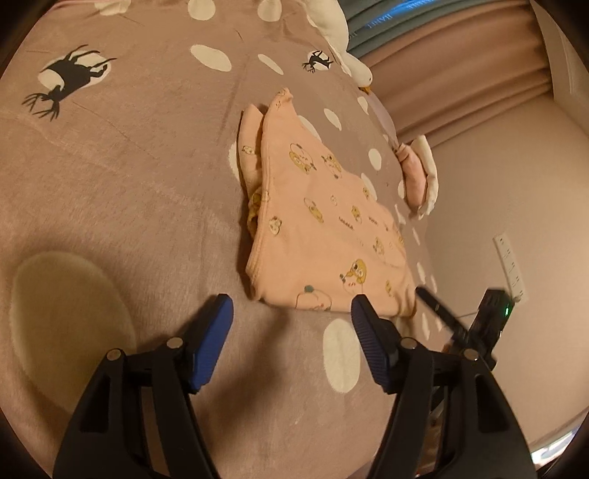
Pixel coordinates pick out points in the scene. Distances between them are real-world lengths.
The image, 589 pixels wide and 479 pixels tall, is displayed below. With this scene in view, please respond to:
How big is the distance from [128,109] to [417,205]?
83.7 cm

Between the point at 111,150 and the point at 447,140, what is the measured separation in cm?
194.1

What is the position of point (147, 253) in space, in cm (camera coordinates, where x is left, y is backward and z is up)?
(7.3, -9.5, -0.6)

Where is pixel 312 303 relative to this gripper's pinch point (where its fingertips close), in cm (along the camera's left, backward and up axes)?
(-1.3, -4.1, -1.4)

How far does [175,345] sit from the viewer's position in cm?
7.0

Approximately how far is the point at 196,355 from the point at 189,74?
0.245 metres

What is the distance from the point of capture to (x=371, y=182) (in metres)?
0.509

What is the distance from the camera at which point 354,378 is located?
0.176 metres

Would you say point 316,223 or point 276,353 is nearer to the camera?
point 276,353

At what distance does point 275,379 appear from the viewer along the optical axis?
0.119 meters

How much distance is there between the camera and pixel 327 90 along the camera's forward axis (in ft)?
1.541

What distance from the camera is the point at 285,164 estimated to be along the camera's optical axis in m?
0.209

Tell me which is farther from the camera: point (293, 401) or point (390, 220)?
point (390, 220)

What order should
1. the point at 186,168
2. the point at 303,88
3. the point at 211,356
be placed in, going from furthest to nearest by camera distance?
the point at 303,88, the point at 186,168, the point at 211,356

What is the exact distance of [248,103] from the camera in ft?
0.749

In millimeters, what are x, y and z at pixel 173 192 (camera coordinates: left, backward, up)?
(73, -119, 29)

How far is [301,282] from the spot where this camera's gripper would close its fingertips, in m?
0.042

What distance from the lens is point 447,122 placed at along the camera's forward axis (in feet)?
3.982

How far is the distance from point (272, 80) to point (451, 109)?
1565 millimetres

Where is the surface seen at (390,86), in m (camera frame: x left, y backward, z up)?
(-0.588, -1.076, 0.964)

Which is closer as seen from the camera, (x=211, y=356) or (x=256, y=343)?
(x=211, y=356)

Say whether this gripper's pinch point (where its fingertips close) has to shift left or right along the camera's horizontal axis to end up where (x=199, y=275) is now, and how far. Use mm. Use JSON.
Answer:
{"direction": "left", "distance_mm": 52}

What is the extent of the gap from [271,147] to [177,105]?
0.311ft

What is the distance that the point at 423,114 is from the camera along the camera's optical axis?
1.209 meters

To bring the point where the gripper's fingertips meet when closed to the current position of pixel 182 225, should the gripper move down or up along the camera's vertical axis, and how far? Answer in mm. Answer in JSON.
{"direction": "up", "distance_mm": 43}

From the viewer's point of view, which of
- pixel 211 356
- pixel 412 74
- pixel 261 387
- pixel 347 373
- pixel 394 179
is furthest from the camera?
pixel 412 74

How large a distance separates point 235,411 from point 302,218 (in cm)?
15.4
